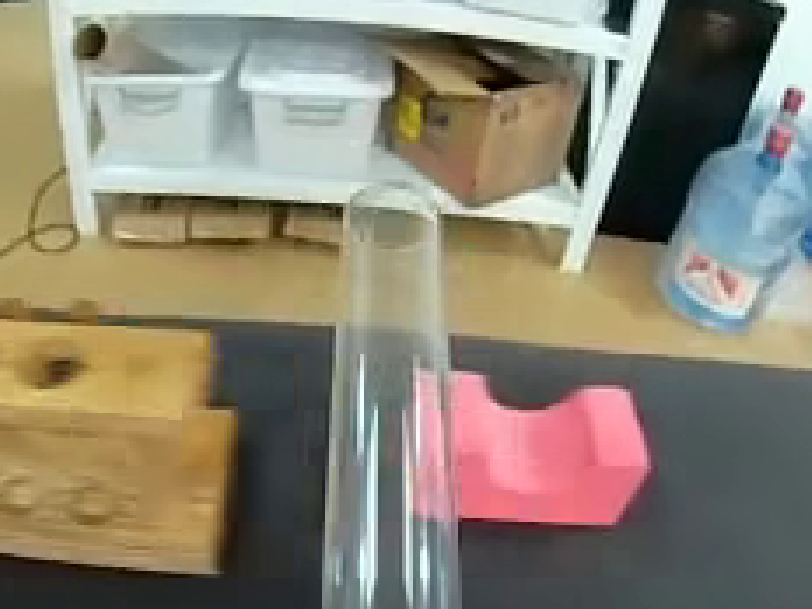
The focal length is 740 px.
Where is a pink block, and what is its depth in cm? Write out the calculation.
Location: (533, 456)
Edge pixels: (545, 526), (552, 404)
Apparent size = sqrt((552 - 545)**2 + (526 - 404)**2) = 122 px
True size ~ 4.9 cm
Depth = focal length * true size / apparent size = 740 * 4.9 / 122 = 29.7 cm
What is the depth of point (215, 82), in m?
1.359
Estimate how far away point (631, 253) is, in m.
1.799
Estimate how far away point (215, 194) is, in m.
1.514
